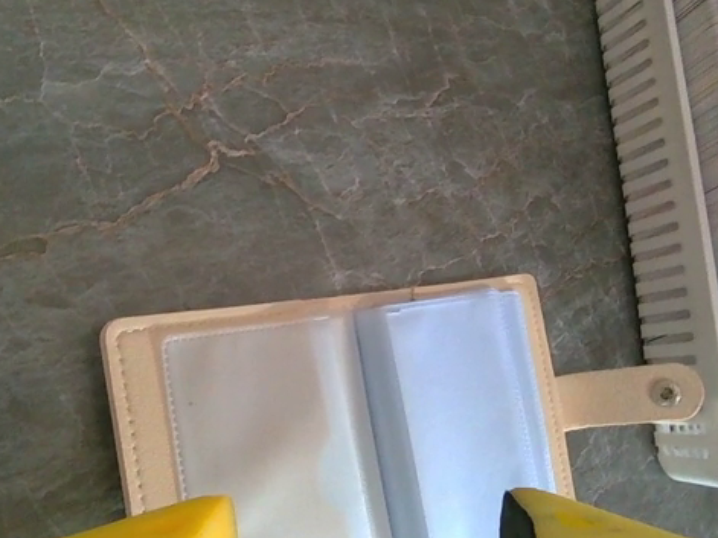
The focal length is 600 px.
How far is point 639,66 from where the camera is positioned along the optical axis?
0.914 ft

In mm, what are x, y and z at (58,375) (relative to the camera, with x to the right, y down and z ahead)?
(-72, 26, 142)

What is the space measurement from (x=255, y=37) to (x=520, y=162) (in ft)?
0.39

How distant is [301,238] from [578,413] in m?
0.13

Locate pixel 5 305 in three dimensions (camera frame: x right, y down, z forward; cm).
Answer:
(-8.3, 0.9, 13.9)

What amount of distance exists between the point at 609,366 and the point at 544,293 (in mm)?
48

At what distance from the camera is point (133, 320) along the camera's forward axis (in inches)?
5.73

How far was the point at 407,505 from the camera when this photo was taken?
0.18m

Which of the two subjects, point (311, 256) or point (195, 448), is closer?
point (195, 448)

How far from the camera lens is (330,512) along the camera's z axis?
0.17m

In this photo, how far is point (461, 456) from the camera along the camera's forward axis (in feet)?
0.62

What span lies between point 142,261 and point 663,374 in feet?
0.62

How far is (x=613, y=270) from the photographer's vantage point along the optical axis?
0.27 metres

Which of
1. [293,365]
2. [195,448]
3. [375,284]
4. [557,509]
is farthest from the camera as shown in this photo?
[375,284]

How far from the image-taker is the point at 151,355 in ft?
0.48

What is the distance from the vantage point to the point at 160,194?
0.542 feet

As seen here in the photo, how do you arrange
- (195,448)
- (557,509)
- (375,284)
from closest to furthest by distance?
(557,509), (195,448), (375,284)

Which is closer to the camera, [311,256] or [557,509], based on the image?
[557,509]

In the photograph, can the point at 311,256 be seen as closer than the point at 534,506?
No

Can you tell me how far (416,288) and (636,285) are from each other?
13.0 centimetres

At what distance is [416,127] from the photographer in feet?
0.73

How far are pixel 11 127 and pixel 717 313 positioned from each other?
250 millimetres

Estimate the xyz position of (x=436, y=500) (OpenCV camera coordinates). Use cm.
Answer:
(2.4, 7.1, 18.0)
